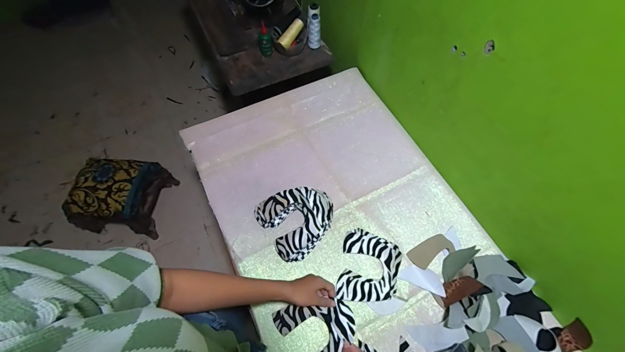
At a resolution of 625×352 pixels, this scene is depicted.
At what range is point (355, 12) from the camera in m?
0.84

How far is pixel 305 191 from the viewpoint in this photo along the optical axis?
0.67 m

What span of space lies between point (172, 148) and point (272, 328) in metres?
1.45

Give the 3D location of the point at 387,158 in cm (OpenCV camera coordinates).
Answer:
(22.2, -5.1, 77.5)

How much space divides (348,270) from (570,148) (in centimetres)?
47.7

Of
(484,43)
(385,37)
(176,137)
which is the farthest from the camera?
(176,137)

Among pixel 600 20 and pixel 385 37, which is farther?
pixel 385 37

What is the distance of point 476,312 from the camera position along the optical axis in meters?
0.55

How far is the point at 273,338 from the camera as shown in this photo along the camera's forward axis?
565 mm

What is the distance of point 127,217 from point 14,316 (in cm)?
116.7

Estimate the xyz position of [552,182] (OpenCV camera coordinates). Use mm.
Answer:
(437, 11, 478)

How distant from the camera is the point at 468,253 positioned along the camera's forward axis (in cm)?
62.3

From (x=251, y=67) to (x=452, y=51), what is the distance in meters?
0.64

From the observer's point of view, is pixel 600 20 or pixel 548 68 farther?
pixel 548 68

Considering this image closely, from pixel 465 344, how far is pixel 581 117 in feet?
1.56

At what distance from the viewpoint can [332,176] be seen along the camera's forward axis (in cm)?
74.5

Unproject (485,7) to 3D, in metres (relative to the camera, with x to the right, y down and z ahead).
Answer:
(0.312, -0.304, 0.474)

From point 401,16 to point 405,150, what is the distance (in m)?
0.35

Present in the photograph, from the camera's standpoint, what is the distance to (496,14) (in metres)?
0.46

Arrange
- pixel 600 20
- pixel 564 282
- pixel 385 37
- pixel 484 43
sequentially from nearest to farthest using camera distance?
pixel 600 20
pixel 484 43
pixel 564 282
pixel 385 37

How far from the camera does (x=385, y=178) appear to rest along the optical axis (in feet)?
2.44

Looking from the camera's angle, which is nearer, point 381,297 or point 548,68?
point 548,68

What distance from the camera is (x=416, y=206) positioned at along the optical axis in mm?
713
